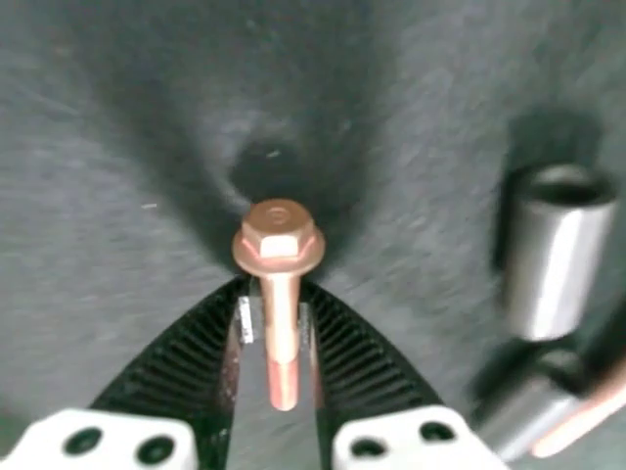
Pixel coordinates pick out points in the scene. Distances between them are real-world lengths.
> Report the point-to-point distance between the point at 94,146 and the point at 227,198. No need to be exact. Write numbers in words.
Three centimetres
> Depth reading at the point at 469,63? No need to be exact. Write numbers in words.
Eight centimetres
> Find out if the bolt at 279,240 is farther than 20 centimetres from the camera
No
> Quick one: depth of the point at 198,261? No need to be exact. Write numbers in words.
Thirteen centimetres
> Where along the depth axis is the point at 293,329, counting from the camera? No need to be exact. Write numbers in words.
Twelve centimetres
